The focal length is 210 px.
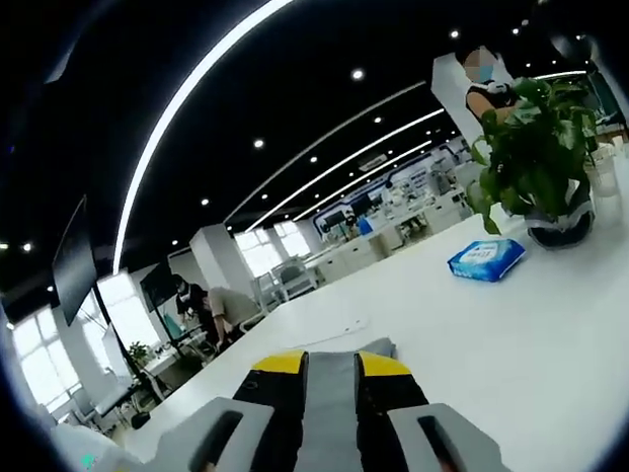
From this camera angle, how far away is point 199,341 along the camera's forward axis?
5.793 feet

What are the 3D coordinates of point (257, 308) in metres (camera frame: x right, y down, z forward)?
(-0.575, 0.716, 2.008)

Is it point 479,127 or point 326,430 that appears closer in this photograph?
point 326,430

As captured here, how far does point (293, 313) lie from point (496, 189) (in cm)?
88.8

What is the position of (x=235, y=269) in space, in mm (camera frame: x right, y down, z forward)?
(-1485, 616, 3790)

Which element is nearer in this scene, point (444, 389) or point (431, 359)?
point (444, 389)

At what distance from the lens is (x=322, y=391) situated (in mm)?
283

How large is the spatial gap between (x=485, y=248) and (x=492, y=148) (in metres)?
0.215

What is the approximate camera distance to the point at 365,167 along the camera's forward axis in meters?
4.734

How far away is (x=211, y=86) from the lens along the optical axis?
158.4 centimetres

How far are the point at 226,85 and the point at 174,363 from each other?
281.3 centimetres

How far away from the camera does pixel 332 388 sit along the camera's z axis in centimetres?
27.9

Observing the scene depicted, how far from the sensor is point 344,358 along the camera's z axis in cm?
35.3

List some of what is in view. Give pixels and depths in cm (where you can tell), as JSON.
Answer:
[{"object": "towel", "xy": [331, 397], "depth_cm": 25.6}, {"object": "potted plant", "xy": [536, 155]}]

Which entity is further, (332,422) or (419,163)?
(419,163)

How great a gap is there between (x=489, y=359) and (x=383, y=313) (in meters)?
0.312

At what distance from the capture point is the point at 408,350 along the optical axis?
0.912ft

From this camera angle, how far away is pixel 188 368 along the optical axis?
1.494 m
